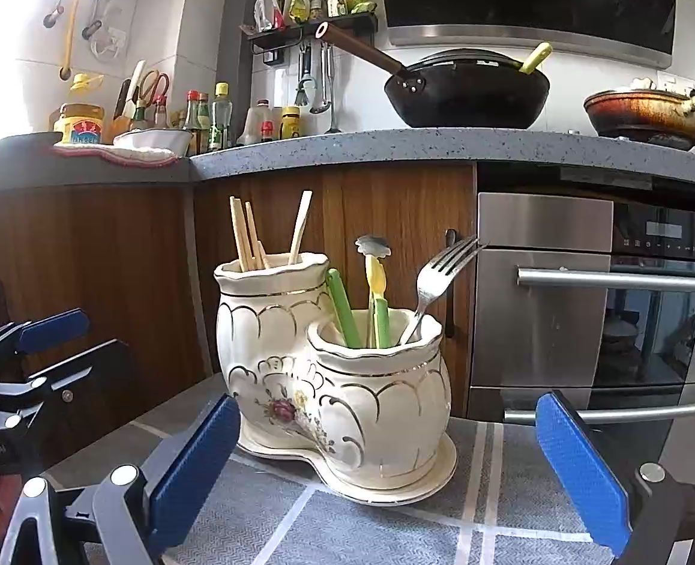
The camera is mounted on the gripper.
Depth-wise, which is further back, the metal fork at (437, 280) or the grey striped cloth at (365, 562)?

the metal fork

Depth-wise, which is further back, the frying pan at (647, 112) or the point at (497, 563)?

the frying pan at (647, 112)

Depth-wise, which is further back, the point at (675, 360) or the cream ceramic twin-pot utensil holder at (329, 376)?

the point at (675, 360)

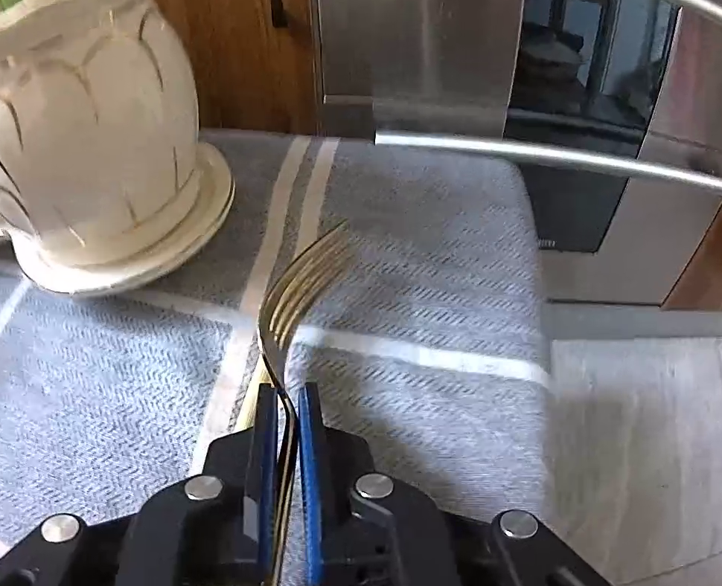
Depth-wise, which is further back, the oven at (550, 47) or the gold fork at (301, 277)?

the oven

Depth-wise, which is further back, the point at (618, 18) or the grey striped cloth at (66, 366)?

the point at (618, 18)

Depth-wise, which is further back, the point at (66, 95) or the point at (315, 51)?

the point at (315, 51)

